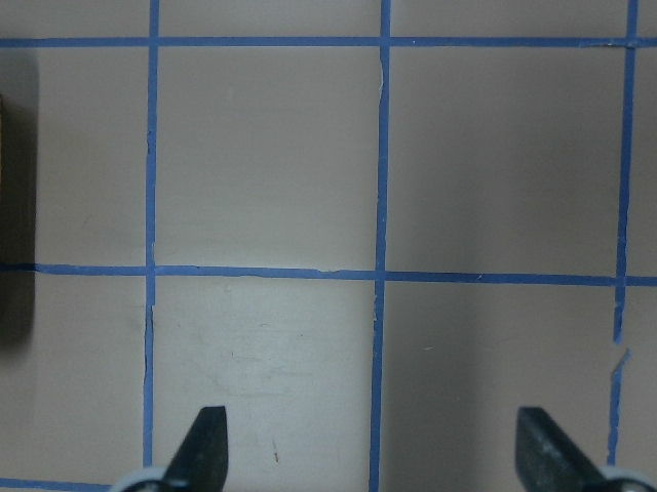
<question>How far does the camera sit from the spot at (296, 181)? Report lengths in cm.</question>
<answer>The spot at (296, 181) sits about 48.8cm away.</answer>
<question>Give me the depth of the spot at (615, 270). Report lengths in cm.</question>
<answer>About 48.1cm.</answer>
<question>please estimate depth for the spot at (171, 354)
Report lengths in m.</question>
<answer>The camera is 0.508m from the spot at (171, 354).</answer>
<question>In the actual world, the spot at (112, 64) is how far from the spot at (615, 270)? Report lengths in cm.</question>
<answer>Close to 54.8cm.</answer>
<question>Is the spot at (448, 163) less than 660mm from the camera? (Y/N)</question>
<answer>Y</answer>
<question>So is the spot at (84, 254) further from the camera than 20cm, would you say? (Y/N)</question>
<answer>Y</answer>
